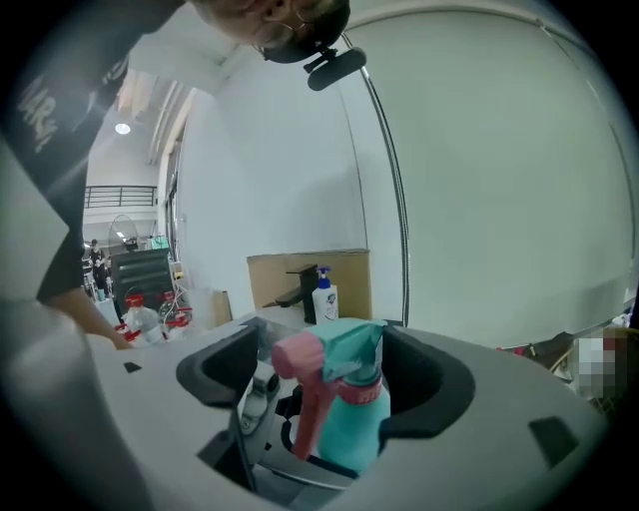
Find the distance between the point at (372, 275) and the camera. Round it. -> 42 cm from the camera.
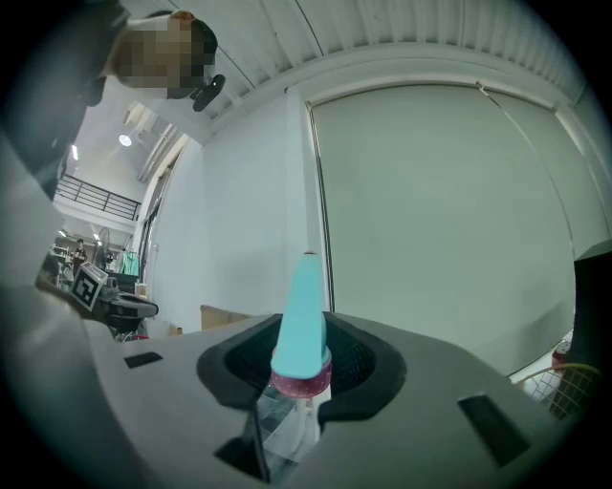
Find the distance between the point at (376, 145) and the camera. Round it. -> 70 cm from the camera.
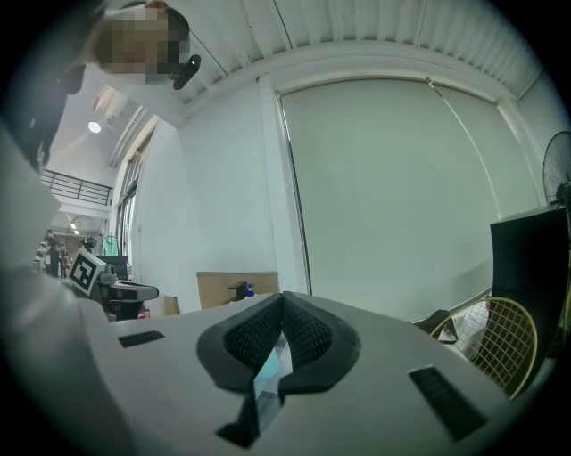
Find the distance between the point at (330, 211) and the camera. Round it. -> 79 cm from the camera.
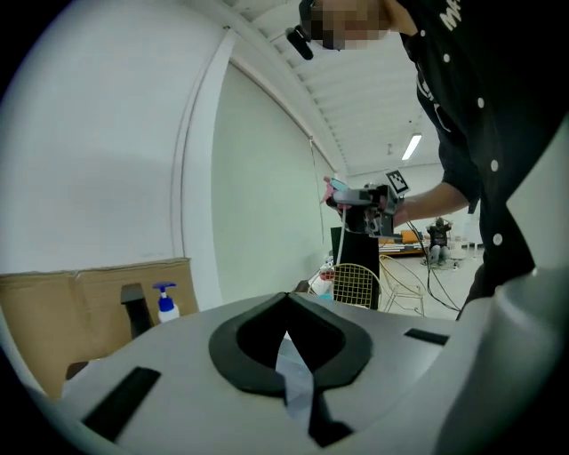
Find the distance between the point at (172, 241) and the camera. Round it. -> 33 cm from the camera.
